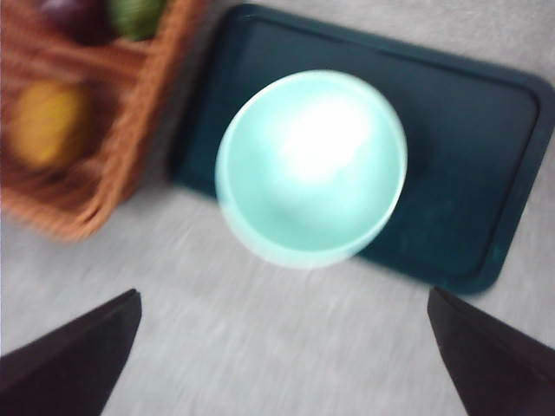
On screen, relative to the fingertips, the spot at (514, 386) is lower.
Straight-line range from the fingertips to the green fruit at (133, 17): 26.9cm.
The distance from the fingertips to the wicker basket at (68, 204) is 24.5cm.
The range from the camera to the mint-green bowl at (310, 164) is 30.3cm.
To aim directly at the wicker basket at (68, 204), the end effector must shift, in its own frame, down.
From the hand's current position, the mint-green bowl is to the right.
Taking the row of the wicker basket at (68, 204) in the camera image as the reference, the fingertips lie below it.
